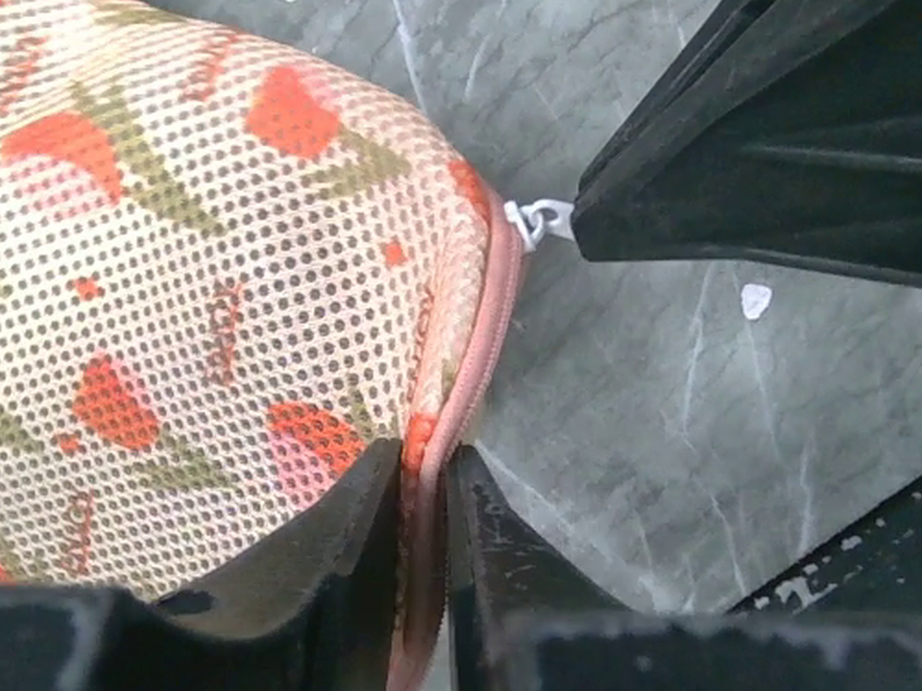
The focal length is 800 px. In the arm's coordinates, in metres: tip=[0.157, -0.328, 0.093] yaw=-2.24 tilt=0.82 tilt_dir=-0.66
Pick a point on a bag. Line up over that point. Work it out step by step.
Bag: at (98, 263)
Going straight down, the gripper lands at: (440, 405)
Error right in the image ≈ -0.068 m
Error up in the image ≈ 0.036 m
Image right, in the arm's axes = (cos(yaw), sin(yaw)) = (cos(-2.24), sin(-2.24)) = (-0.620, -0.784)
Image up, in the arm's axes = (-sin(yaw), cos(yaw)) = (0.784, -0.620)
Move = error right * image right + error up * image up = -0.068 * (-0.620, -0.784) + 0.036 * (0.784, -0.620) = (0.070, 0.031) m
Target = tip + move = (0.157, -0.328) + (0.070, 0.031) = (0.227, -0.297) m
Distance to move = sqrt(0.070^2 + 0.031^2) = 0.077 m
Lined up before moving (within 0.02 m)? 0.077 >= 0.02, so no
